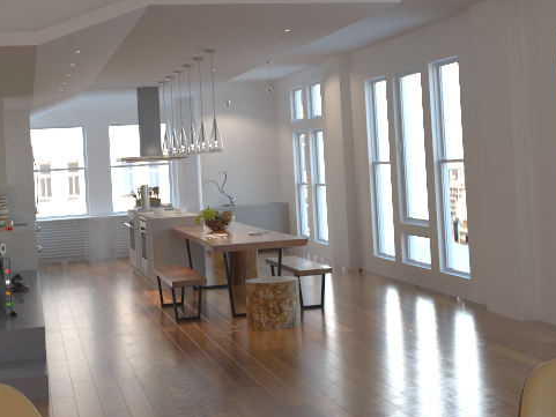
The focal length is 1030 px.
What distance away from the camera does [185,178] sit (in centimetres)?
1686

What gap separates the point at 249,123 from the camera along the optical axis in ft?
54.5

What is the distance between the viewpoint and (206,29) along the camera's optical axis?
8291mm

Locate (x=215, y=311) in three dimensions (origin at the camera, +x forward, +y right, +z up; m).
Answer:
(10.07, -0.60, -0.99)

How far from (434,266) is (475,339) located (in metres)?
2.81

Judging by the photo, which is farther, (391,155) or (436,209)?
(391,155)

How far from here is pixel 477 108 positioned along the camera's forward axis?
29.4ft

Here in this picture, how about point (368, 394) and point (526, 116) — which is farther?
point (526, 116)

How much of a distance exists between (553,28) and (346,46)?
169 inches

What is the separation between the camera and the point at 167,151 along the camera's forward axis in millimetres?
13309

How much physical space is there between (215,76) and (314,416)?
25.6 feet

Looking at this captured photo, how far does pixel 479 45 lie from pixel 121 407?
450cm

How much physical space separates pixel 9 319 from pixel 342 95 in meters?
6.28

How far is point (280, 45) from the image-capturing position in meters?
9.75

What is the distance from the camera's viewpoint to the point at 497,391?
6.11 m

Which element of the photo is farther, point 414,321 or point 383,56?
point 383,56

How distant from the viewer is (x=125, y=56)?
10008 mm

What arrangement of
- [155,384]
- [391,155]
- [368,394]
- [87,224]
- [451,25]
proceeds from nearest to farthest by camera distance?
[368,394] → [155,384] → [451,25] → [391,155] → [87,224]

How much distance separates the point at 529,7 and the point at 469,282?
111 inches

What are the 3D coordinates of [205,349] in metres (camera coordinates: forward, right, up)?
(8.07, -0.56, -1.08)

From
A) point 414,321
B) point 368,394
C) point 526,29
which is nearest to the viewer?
point 368,394

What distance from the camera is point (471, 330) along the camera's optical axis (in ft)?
26.7

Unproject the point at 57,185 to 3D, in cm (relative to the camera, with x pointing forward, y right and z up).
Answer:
(1658, -352, 38)
